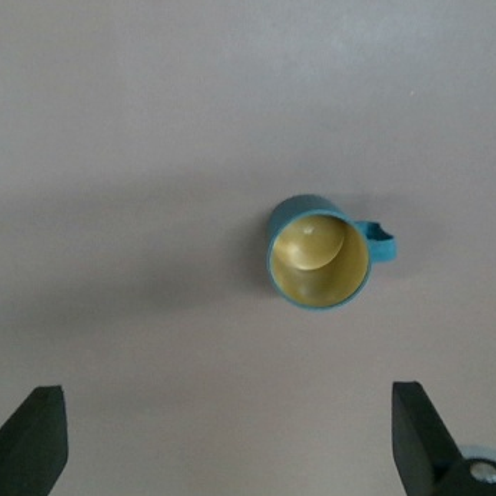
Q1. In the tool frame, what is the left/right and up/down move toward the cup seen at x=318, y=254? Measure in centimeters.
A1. 6 right, 4 down

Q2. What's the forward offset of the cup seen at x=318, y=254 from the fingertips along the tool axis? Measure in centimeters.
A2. 36

